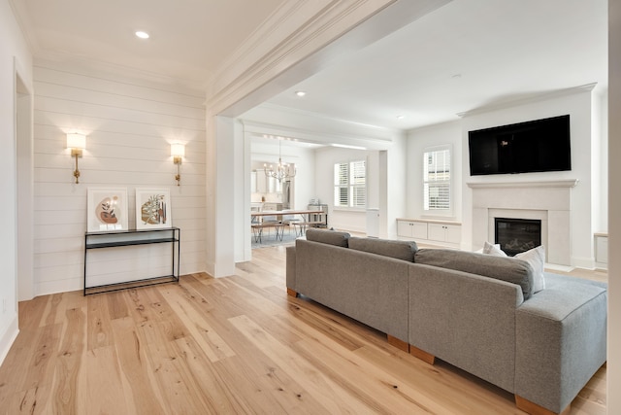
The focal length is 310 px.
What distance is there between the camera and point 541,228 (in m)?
5.32

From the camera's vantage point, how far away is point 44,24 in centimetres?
307

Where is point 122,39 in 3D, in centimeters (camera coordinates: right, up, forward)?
(-203, 182, 335)

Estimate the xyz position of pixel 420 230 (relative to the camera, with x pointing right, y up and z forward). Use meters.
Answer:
(2.63, -0.56, 7.40)

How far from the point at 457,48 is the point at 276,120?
125 inches

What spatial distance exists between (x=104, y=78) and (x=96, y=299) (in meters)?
2.75

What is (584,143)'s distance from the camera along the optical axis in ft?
15.8

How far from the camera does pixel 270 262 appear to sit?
18.1 ft

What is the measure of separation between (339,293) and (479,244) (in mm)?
4387

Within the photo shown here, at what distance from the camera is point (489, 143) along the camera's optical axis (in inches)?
232

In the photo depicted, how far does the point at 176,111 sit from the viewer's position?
4500mm

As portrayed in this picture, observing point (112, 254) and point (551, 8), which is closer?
point (551, 8)

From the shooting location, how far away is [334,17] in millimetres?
2250

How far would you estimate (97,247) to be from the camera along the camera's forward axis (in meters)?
3.68

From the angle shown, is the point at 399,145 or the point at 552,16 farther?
the point at 399,145

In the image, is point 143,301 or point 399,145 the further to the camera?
point 399,145

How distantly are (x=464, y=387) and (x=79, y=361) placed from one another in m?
2.67

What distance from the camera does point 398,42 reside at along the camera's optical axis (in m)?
3.37

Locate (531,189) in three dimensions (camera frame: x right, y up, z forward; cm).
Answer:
(383, 32, 538)

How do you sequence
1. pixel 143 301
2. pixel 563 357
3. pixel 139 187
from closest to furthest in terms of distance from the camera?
pixel 563 357 → pixel 143 301 → pixel 139 187

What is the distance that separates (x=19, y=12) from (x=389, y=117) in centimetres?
567

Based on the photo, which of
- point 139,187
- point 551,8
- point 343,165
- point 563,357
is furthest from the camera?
point 343,165

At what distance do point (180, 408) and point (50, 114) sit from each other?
12.3 feet
